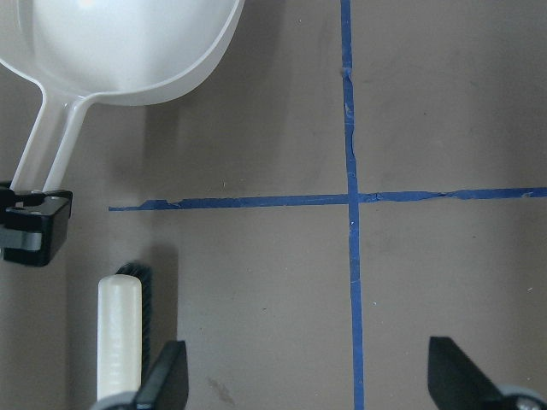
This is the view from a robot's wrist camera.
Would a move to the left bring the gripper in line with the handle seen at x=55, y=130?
Yes.

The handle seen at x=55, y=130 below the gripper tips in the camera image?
No.

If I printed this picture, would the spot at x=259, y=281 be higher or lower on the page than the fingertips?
Higher.

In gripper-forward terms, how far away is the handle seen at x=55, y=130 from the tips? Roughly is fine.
5 inches.

